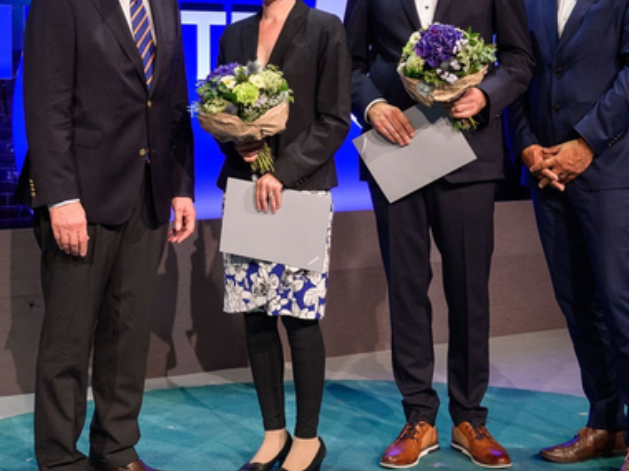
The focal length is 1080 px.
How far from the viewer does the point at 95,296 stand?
324 cm

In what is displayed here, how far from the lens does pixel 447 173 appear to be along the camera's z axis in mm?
3648

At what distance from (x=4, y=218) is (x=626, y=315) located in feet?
11.9

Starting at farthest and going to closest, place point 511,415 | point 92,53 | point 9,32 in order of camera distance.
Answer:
1. point 9,32
2. point 511,415
3. point 92,53

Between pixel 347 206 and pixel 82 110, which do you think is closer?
pixel 82 110

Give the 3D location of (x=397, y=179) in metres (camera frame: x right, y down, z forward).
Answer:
(0.28, -0.19, 3.69)

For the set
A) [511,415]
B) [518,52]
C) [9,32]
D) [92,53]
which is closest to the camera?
[92,53]

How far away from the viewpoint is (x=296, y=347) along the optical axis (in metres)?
3.51

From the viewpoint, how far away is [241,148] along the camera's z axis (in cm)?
338

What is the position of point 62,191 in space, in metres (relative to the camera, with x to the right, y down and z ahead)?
(-0.72, -0.13, 3.06)

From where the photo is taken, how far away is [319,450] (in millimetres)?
3625

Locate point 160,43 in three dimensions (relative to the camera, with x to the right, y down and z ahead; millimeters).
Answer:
(-475, -591, 3289)

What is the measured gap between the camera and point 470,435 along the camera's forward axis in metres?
3.82

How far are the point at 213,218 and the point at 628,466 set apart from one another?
2624 mm

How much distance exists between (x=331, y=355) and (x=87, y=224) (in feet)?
8.36

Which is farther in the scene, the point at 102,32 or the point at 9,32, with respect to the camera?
the point at 9,32

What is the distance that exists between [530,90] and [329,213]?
94 centimetres

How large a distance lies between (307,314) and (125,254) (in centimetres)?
60

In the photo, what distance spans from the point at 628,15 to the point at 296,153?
1201 mm

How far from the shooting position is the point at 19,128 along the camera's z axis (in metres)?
5.49

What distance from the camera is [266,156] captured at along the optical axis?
3402 millimetres

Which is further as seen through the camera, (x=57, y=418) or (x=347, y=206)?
(x=347, y=206)

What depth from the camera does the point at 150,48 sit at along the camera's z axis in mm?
3265
